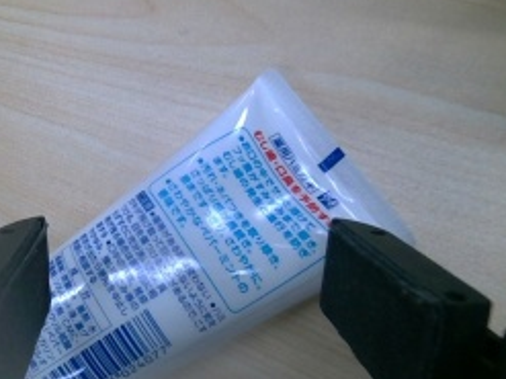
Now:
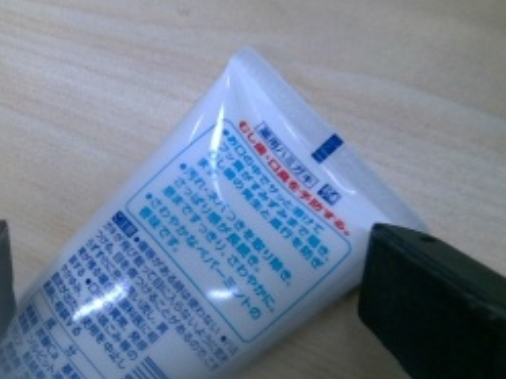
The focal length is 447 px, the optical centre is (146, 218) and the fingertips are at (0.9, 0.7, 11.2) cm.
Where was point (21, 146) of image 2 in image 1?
[53, 150]
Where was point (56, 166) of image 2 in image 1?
[81, 166]
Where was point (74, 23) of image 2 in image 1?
[94, 47]
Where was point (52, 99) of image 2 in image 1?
[77, 110]
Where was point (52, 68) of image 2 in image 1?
[76, 85]
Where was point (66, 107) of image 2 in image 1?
[89, 116]
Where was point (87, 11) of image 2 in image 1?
[104, 37]
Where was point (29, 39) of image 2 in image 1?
[58, 63]
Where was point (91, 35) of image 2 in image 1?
[108, 56]
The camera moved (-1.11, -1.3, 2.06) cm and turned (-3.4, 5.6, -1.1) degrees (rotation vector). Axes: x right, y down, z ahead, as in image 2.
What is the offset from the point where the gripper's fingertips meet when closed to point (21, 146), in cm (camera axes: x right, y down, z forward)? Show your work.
Match in image 1: (53, 150)
Lens distortion: small
With the camera's turn undone = (53, 150) rotated by (3.4, -5.6, 1.1) degrees = (7, 118)
Disparity in y = 118 − 146 = -28 px
Pixels from centre = 118 − 218 = -100 px
Depth = (focal length × move down − pixels from centre × move ahead) ÷ disparity = (447 × (-1.3) − (-100) × 2.06) ÷ (-28) = (-581.1 − (-206)) ÷ (-28) = -375.1 ÷ (-28) = 13.4 cm
Right of the camera = (x − centre x) × depth ÷ focal length = (21 − 146) × 13.4 ÷ 447 = -3.7 cm
Down from the camera = (y − centre y) × depth ÷ focal length = (146 − 218) × 13.4 ÷ 447 = -2.2 cm
Offset = (right, down, depth) − fingertips = (-3.7, -2.2, 13.4) − (0.9, 0.7, 11.2) = (-4.6, -2.9, 2.2) cm
Between the fingers? no
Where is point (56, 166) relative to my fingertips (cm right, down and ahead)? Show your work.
Match in image 1: (81, 166)
Lens distortion: small
With the camera's turn undone = (81, 166) rotated by (3.4, -5.6, 1.1) degrees = (36, 136)
Disparity in y = 136 − 166 = -30 px
Pixels from centre = 136 − 218 = -82 px
Depth = (focal length × move down − pixels from centre × move ahead) ÷ disparity = (447 × (-1.3) − (-82) × 2.06) ÷ (-30) = (-581.1 − (-168.92)) ÷ (-30) = -412.18 ÷ (-30) = 13.7 cm
Right of the camera = (x − centre x) × depth ÷ focal length = (56 − 146) × 13.7 ÷ 447 = -2.8 cm
Down from the camera = (y − centre y) × depth ÷ focal length = (166 − 218) × 13.7 ÷ 447 = -1.6 cm
Offset = (right, down, depth) − fingertips = (-2.8, -1.6, 13.7) − (0.9, 0.7, 11.2) = (-3.7, -2.3, 2.5) cm
Between the fingers? no
